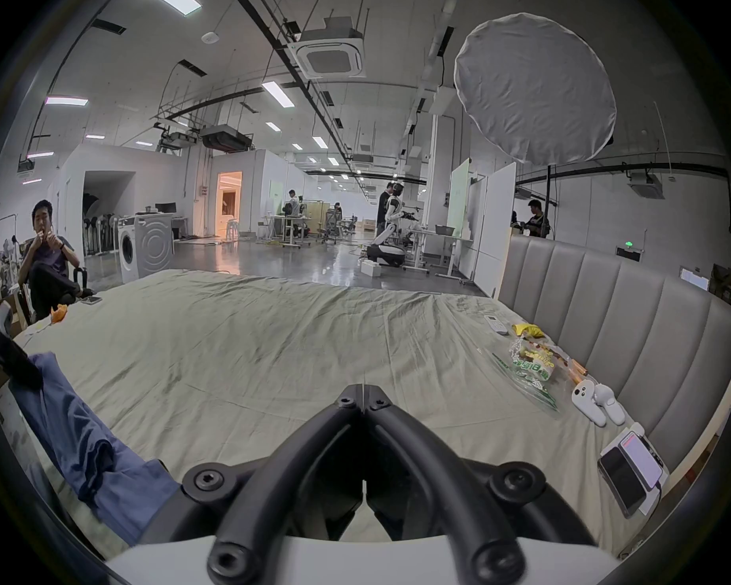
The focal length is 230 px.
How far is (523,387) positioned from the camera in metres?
0.41

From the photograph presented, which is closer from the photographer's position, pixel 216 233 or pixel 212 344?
pixel 212 344

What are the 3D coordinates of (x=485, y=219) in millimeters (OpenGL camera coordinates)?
(1825, 1108, -2995)

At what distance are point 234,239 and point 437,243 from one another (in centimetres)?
567.1

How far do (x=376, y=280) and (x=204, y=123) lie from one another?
7.55m

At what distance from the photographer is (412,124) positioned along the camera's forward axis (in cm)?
568.8

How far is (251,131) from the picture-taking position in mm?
5565

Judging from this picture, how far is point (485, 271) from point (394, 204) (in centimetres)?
206.0

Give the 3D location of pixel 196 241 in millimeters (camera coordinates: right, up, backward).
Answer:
(-5046, 1515, -5389)

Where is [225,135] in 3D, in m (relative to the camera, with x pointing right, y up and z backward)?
(-4.118, 4.617, -4.675)

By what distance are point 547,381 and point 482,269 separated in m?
2.94

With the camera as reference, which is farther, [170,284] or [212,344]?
[170,284]

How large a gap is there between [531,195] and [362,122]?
280.80 inches

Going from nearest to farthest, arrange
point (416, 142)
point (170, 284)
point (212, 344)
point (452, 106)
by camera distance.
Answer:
point (212, 344), point (170, 284), point (452, 106), point (416, 142)

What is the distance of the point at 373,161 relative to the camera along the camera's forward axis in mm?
6984

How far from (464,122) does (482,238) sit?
4.43 meters

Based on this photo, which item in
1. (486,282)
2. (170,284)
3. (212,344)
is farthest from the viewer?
(486,282)

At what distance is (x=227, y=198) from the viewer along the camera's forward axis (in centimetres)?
630.4

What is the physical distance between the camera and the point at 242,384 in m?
0.36

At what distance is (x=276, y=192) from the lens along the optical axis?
6779 millimetres

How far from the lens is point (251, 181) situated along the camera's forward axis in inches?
238.00

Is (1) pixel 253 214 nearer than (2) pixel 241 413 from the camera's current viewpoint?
No

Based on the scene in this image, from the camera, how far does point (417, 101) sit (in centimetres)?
445.4
